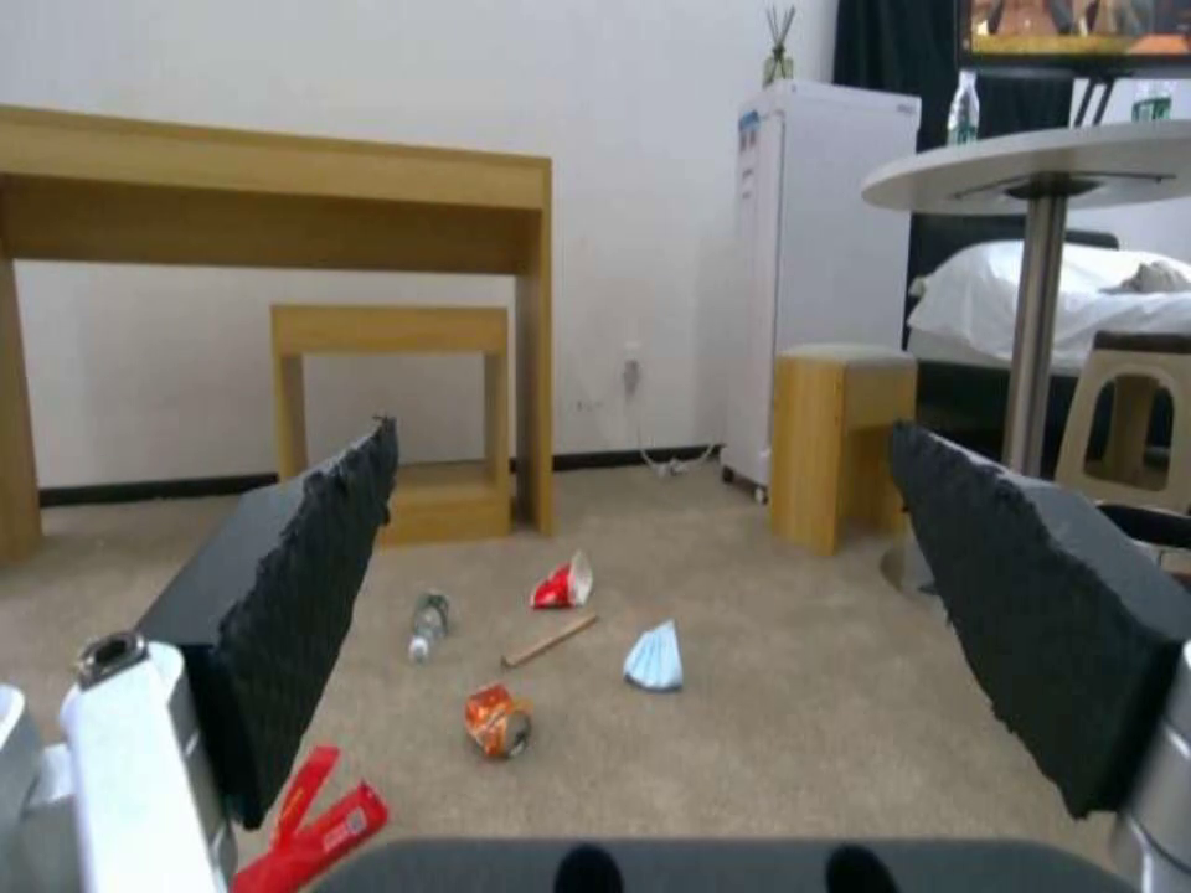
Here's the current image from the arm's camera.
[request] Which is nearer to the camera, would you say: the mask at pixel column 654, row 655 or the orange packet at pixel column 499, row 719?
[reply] orange packet
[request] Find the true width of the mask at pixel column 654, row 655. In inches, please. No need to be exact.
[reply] 4
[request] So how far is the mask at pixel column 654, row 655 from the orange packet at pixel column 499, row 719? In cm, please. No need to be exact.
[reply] 28
